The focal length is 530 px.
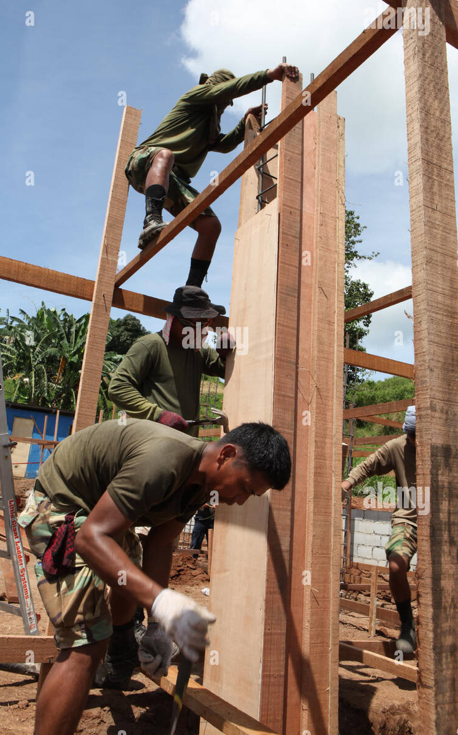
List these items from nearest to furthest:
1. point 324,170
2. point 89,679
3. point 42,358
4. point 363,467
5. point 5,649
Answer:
point 89,679, point 5,649, point 324,170, point 363,467, point 42,358

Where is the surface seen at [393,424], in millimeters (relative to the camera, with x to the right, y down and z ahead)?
(2231, 772, 7288)

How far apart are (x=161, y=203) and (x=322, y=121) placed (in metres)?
1.04

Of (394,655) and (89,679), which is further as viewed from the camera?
(394,655)

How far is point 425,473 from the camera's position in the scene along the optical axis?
137cm

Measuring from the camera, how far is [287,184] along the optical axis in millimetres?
2831

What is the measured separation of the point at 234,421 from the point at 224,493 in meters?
0.94

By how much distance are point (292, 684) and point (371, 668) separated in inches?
107

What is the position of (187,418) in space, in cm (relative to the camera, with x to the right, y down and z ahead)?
(-25, 30, 318)

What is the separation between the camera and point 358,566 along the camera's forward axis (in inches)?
286

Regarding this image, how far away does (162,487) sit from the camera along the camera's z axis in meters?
1.78

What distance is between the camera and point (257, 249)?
9.74 feet

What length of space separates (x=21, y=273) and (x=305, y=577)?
7.46ft

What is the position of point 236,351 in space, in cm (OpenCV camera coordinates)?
(4, -9, 299)

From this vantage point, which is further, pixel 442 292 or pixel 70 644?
pixel 70 644

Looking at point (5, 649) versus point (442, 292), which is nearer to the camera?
point (442, 292)

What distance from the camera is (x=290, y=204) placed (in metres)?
2.83

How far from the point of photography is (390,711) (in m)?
3.46

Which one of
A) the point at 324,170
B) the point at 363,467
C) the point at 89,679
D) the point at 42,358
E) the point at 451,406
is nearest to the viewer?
the point at 451,406

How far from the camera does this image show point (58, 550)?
1.96m

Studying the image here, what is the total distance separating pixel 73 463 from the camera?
6.88 feet

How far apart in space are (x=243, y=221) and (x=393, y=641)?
295cm

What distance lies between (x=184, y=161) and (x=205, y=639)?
9.73 ft
